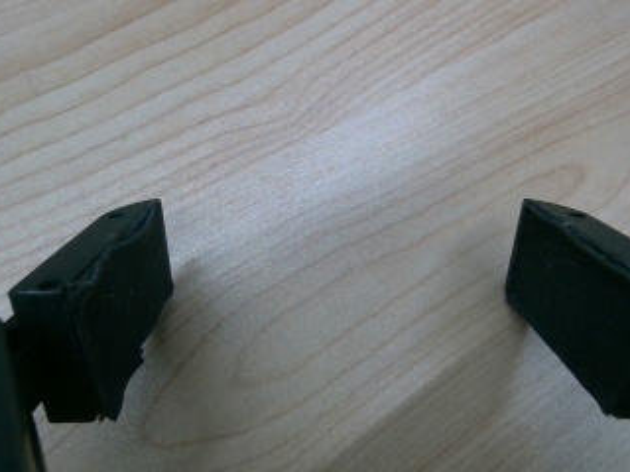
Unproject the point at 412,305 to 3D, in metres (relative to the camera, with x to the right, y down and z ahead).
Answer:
(0.023, 0.016, 0.100)

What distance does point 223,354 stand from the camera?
95 millimetres

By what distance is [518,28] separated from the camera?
0.138 metres

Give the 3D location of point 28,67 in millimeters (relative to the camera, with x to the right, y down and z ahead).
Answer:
(-87, -51, 127)

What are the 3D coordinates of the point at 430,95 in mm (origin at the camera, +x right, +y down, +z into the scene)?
(34, -41, 126)

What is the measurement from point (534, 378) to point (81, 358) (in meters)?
0.090

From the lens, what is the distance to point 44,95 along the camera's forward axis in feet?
0.405

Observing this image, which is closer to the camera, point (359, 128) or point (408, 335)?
point (408, 335)

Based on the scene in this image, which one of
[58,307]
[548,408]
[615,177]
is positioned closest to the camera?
[58,307]

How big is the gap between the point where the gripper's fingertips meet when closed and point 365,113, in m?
0.039

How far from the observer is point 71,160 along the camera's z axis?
0.115 metres

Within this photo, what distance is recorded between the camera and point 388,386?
0.305 feet

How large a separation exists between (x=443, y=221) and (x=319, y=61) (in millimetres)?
62

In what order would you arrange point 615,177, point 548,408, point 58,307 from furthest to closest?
point 615,177, point 548,408, point 58,307

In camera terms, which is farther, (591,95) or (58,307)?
(591,95)

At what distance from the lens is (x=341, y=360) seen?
0.311 feet

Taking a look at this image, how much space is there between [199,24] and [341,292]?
3.87 inches

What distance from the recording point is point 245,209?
109mm

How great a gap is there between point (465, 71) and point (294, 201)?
68 mm

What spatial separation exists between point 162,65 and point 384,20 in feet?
0.236

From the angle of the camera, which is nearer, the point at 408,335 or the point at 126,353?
the point at 126,353

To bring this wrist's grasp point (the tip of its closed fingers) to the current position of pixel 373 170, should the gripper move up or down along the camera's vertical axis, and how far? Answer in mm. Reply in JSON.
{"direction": "up", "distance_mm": 20}

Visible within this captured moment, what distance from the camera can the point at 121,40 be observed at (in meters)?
0.133

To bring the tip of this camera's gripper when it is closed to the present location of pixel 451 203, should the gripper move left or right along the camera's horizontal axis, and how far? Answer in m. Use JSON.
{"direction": "right", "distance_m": 0.027}

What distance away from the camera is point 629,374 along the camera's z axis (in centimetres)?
6.3

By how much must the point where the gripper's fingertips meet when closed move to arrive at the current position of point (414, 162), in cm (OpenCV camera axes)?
(1.8, -2.2, 0.4)

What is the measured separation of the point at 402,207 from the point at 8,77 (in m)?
0.122
